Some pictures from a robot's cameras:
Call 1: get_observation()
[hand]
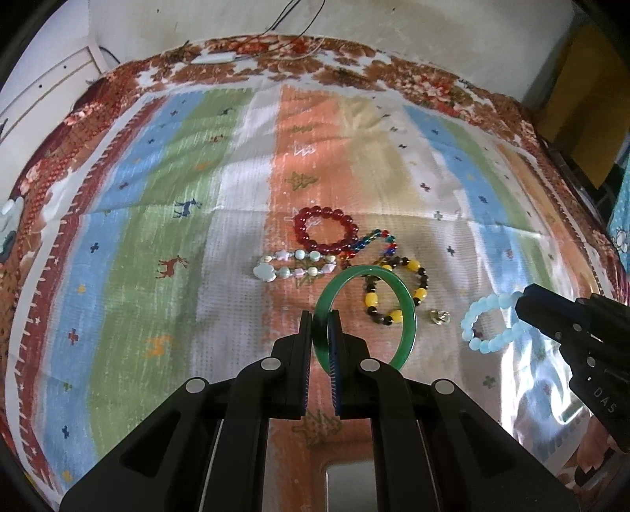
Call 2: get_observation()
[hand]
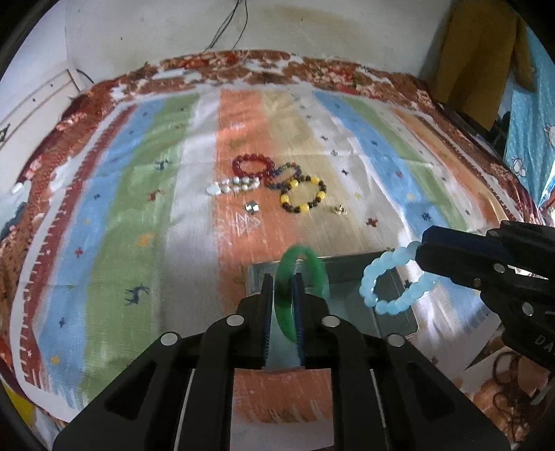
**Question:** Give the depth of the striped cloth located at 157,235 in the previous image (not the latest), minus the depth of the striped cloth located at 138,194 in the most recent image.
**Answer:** -5.8 centimeters

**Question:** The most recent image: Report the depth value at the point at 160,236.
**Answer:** 25.1 centimeters

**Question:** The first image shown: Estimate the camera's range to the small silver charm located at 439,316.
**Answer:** 23.6 centimeters

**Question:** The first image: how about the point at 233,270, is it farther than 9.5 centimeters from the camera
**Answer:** yes

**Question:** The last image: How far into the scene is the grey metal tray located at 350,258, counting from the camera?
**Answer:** 19.9 centimeters

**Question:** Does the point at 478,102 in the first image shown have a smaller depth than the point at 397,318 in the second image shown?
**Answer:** no

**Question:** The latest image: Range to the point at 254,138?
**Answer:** 41.1 centimeters

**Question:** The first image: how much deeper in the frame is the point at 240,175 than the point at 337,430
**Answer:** 12.6 centimeters

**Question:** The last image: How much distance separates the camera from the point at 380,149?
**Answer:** 45.2 centimeters

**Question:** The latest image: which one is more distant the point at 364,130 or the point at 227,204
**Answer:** the point at 364,130

